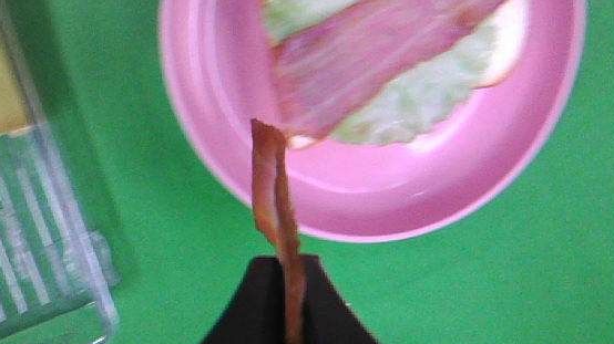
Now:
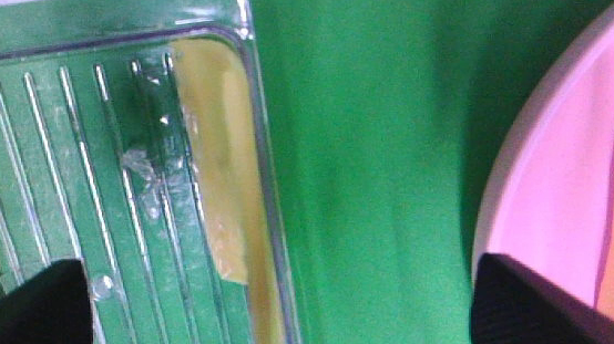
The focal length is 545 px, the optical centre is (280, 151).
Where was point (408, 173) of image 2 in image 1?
[127, 41]
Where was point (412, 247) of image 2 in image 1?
[146, 93]
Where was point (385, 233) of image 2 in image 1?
[124, 87]
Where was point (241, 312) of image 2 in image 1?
[35, 165]
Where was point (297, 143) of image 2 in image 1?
[45, 33]
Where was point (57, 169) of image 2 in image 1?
out of view
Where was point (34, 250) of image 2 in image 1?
out of view
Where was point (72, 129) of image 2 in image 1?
out of view
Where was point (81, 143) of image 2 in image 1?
out of view
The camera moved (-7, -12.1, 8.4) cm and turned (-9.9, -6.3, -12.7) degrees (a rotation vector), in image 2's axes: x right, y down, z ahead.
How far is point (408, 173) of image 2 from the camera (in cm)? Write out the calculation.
Match in image 1: (127, 41)
Lens distortion: small
Without the rotation = (127, 41) rotated by (9.9, 6.3, 12.7) degrees = (222, -83)
Parallax in y = -83 - 173 = -256 px
Pixels from centre = -83 - 151 = -234 px
Depth = (focal length × move down - pixels from centre × move ahead) / parallax = (545 × (-12.1) - (-234) × 8.4) / (-256) = (-6594.5 - (-1965.6)) / (-256) = -4628.9 / (-256) = 18.1 cm
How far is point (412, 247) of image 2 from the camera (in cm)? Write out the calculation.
Match in image 1: (146, 93)
Lens distortion: small
Without the rotation = (146, 93) rotated by (9.9, 6.3, 12.7) degrees = (231, -25)
Parallax in y = -25 - 247 = -272 px
Pixels from centre = -25 - 151 = -176 px
Depth = (focal length × move down - pixels from centre × move ahead) / parallax = (545 × (-12.1) - (-176) × 8.4) / (-272) = (-6594.5 - (-1478.4)) / (-272) = -5116.1 / (-272) = 18.8 cm
